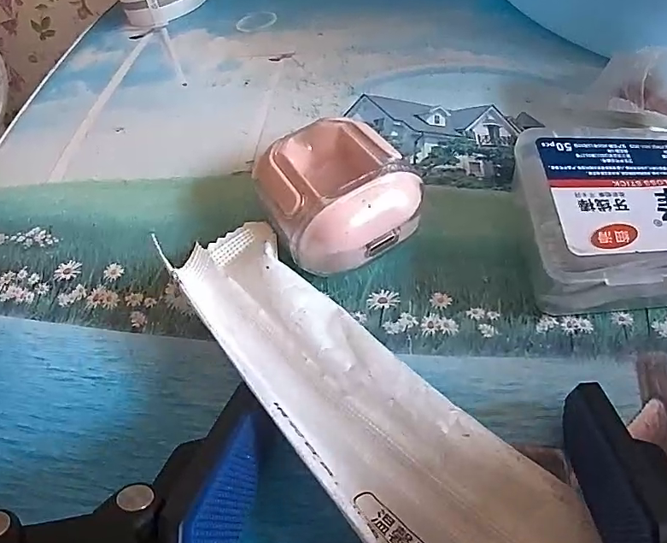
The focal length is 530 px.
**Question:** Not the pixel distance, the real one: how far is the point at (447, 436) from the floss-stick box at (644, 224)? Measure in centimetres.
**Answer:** 7.4 cm

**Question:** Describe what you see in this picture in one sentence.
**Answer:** Your gripper is over a table printed with a landscape of a house, grass, daisies and water, on which lie a pink case in a clear cover, a white paper packet and a labelled plastic box.

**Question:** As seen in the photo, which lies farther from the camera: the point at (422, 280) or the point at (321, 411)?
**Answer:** The point at (422, 280)

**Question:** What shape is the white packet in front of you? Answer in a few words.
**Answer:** Long, narrow strip

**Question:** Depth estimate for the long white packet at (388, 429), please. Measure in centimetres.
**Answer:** 11.6 cm

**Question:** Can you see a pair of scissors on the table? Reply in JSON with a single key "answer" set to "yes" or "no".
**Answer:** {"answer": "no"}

